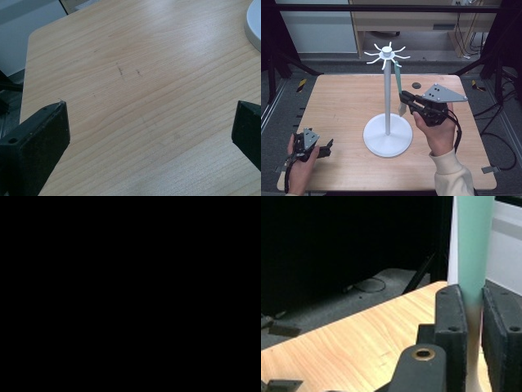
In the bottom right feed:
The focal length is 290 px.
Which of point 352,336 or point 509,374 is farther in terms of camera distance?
point 352,336

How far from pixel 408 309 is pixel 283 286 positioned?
108.8cm

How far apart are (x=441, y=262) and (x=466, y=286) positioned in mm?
1584

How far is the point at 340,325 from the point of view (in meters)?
0.61

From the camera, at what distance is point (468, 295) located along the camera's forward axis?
100mm

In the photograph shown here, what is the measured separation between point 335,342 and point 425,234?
4.686 ft

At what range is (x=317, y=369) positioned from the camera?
1.697 ft

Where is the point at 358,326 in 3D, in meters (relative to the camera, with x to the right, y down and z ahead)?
(-0.064, 0.067, 0.607)

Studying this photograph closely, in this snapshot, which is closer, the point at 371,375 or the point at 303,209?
the point at 371,375

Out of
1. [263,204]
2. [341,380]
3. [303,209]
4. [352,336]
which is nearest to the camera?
[341,380]

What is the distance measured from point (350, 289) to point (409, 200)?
26.45 inches

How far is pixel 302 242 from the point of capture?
4.962ft

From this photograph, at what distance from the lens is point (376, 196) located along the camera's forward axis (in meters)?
1.60

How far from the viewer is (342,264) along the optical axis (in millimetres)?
1692

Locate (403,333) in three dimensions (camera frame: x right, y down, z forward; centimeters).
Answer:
(2.6, 7.9, 58.0)

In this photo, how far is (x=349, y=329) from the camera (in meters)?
0.60

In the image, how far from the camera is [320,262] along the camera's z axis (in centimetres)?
161.7

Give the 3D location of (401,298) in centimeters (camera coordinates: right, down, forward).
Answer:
(2.8, 1.0, 69.2)

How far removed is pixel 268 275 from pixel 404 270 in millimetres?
890

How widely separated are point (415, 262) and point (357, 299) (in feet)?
1.56

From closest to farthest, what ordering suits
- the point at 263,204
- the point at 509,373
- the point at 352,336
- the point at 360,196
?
the point at 509,373 → the point at 352,336 → the point at 263,204 → the point at 360,196

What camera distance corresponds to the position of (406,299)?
68.8 centimetres

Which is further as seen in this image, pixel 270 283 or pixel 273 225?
pixel 270 283
